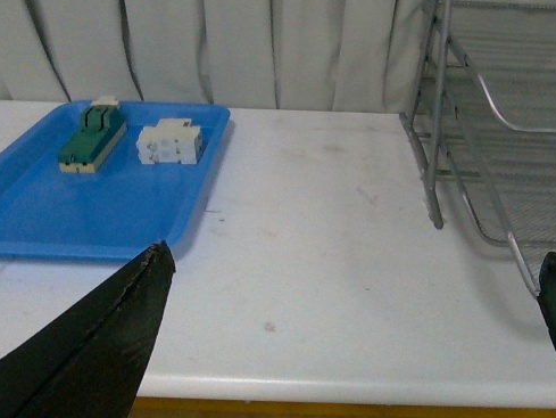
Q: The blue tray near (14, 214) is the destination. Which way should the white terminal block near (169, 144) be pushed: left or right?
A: left
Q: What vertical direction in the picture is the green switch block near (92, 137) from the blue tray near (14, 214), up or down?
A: up
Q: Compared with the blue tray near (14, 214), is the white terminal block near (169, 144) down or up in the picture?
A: up
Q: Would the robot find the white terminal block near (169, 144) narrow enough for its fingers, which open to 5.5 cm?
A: no
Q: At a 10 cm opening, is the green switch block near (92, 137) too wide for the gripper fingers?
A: no
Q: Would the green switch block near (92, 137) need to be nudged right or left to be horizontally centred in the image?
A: right
